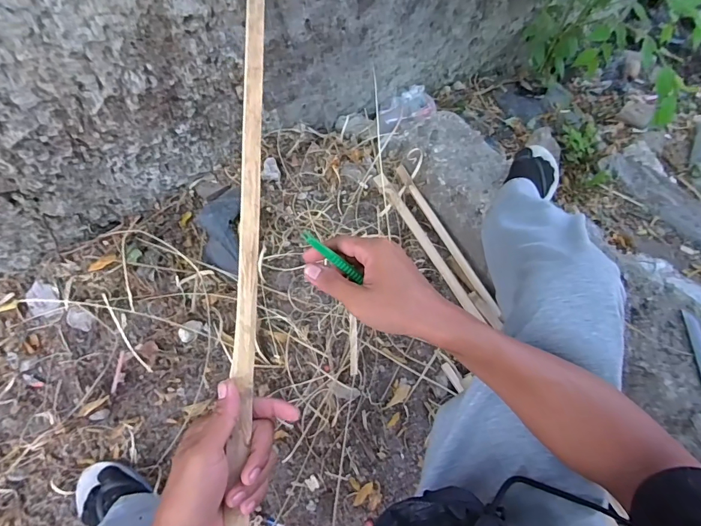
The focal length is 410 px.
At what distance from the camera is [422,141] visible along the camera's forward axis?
0.92m

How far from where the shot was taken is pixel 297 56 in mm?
850

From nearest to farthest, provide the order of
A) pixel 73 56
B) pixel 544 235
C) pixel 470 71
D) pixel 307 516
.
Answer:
1. pixel 544 235
2. pixel 73 56
3. pixel 307 516
4. pixel 470 71

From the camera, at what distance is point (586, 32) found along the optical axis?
1.23 metres

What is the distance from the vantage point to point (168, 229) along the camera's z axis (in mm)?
891

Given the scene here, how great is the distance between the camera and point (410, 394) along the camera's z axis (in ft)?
2.73

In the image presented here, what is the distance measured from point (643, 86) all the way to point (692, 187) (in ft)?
1.89

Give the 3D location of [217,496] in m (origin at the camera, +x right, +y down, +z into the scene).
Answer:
(-0.101, 0.181, 0.326)

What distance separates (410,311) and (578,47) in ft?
4.51

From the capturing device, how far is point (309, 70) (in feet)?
2.94

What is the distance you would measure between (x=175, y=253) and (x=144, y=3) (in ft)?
1.45

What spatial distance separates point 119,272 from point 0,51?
0.40 metres

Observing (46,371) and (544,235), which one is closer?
(544,235)

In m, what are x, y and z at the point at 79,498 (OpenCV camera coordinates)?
(-0.462, 0.408, 0.750)

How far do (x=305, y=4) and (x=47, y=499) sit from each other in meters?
1.00

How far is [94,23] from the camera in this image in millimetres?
597

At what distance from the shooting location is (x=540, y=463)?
406mm

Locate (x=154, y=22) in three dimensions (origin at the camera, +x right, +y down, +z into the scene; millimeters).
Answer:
(-288, -359, 642)

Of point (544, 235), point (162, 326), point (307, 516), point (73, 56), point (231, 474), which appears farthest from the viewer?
point (162, 326)

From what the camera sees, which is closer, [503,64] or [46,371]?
[46,371]

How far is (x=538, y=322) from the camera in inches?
15.72

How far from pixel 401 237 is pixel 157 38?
57.3cm

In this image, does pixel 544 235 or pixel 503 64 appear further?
pixel 503 64
